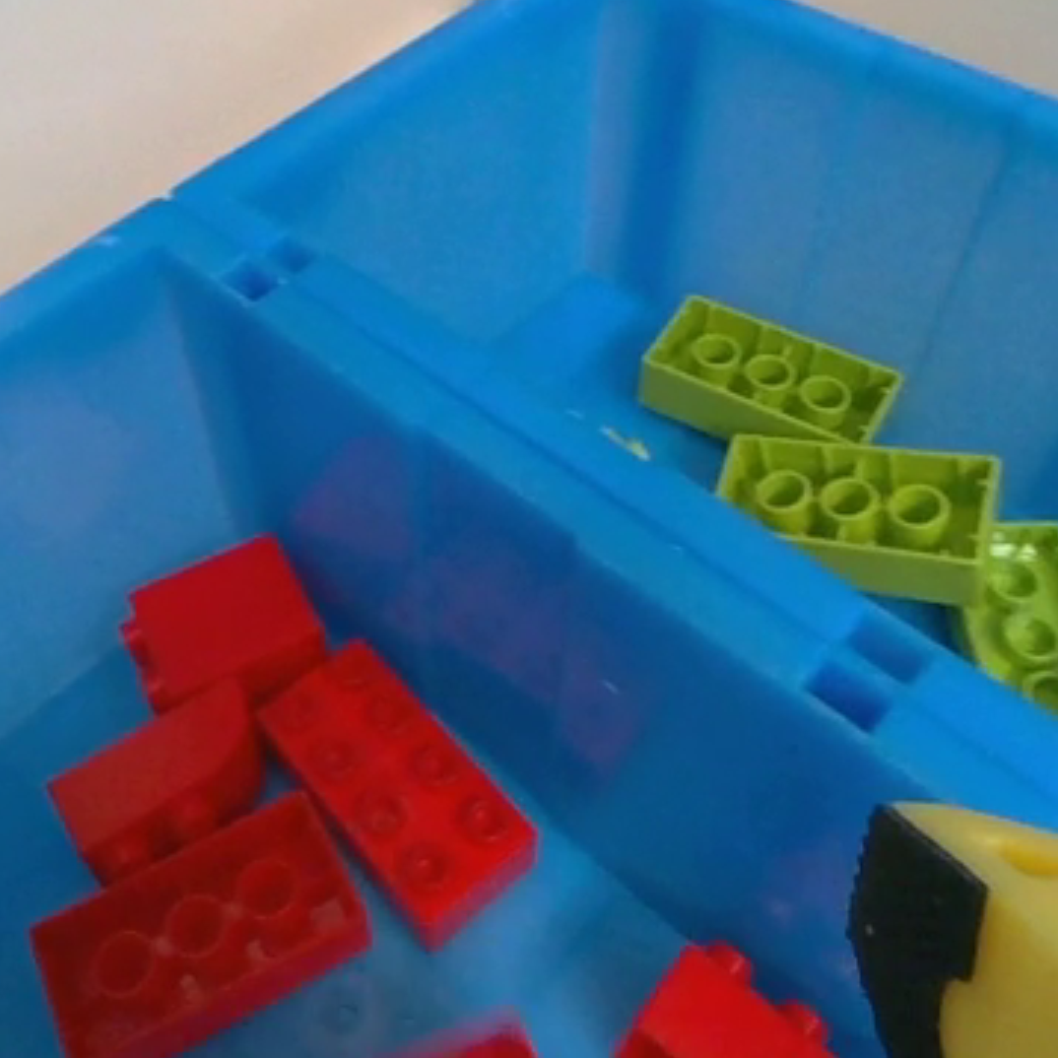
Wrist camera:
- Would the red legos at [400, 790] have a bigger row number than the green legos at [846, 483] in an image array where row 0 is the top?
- yes
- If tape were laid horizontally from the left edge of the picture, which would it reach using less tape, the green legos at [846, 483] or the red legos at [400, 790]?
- the red legos
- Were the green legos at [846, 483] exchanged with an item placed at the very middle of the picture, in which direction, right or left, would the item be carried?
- right
